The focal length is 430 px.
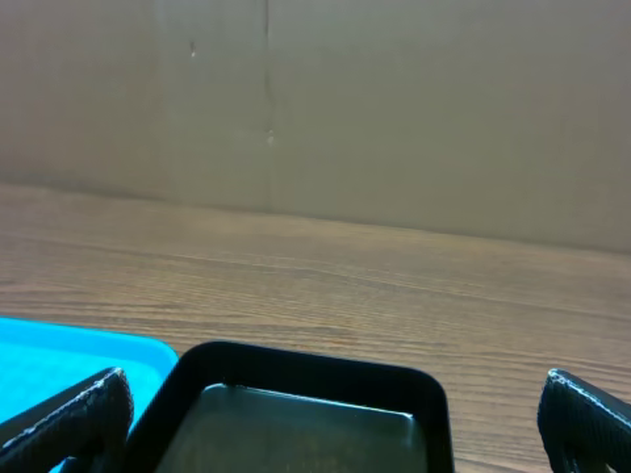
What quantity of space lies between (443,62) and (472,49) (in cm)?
3.6

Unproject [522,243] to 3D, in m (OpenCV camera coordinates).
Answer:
(0.290, 0.010, 0.584)

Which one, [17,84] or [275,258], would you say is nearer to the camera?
[275,258]

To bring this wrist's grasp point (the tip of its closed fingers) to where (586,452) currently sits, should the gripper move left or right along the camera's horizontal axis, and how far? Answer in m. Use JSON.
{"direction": "right", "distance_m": 0.047}

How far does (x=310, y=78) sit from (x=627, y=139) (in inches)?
15.94

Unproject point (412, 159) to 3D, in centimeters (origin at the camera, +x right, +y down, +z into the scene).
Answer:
(13.1, -10.4, 57.2)

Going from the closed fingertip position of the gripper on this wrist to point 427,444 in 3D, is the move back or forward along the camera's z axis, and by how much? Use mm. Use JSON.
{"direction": "forward", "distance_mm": 190}

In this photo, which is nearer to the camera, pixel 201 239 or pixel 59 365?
pixel 59 365

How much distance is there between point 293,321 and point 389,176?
27.0 centimetres

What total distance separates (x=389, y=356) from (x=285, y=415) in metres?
0.109

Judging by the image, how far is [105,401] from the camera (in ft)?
0.288

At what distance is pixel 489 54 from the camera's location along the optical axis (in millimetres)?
496

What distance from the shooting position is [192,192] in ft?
2.159

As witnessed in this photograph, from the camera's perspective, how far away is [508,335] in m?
0.404

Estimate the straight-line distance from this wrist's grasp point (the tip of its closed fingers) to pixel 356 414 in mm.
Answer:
239

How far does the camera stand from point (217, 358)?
1.060 feet

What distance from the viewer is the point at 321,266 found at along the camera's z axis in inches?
20.13

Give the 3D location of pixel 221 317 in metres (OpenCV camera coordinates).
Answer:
(-0.090, 0.078, 0.416)

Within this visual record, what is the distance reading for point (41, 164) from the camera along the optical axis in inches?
27.04

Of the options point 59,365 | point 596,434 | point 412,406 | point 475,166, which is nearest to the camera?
point 596,434

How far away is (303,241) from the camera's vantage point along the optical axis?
1.861 ft

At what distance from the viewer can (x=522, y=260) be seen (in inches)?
21.29

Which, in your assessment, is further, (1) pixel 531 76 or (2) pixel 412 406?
(1) pixel 531 76

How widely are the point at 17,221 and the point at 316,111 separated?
42.8cm

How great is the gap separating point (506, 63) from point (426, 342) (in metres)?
0.346

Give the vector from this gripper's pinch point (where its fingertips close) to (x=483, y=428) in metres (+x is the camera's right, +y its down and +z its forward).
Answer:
(0.118, 0.106, 0.210)

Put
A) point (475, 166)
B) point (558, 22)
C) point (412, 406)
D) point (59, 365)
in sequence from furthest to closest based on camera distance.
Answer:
point (475, 166) → point (558, 22) → point (59, 365) → point (412, 406)
